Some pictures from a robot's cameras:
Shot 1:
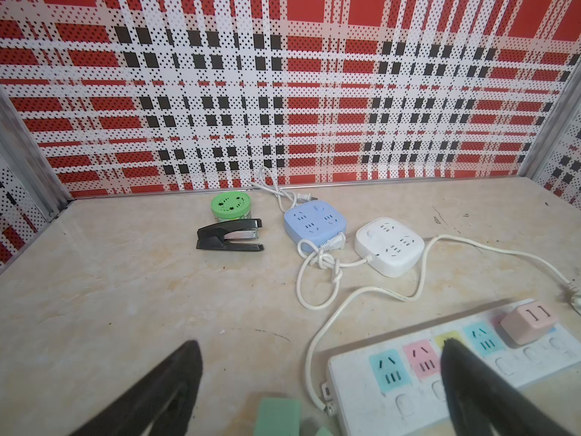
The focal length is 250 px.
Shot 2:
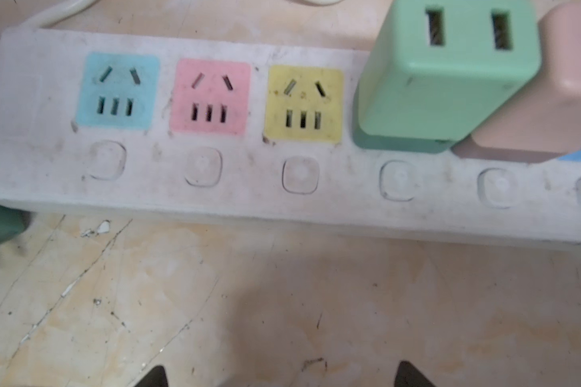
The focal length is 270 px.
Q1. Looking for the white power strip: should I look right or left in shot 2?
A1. Left

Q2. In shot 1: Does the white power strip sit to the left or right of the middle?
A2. Right

